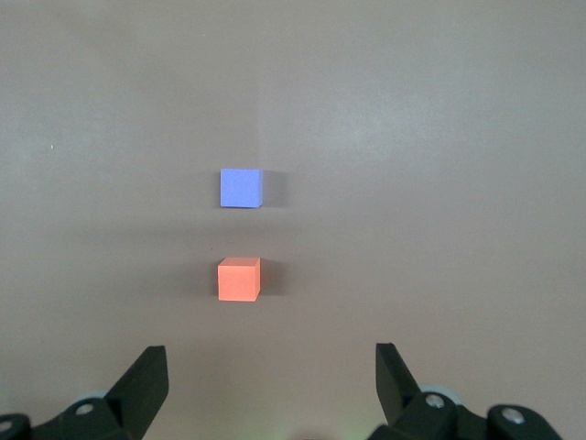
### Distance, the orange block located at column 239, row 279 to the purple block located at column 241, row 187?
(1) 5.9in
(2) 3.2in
(1) 5.9in

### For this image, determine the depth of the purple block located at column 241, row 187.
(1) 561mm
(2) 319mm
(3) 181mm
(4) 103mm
(1) 561mm

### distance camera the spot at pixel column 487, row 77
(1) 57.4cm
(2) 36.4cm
(1) 57.4cm

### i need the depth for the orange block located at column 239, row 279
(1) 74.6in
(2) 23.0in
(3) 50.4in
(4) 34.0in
(2) 23.0in

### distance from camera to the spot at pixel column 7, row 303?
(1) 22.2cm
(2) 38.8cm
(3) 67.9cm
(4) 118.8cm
(3) 67.9cm

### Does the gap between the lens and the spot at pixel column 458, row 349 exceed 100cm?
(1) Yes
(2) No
(2) No

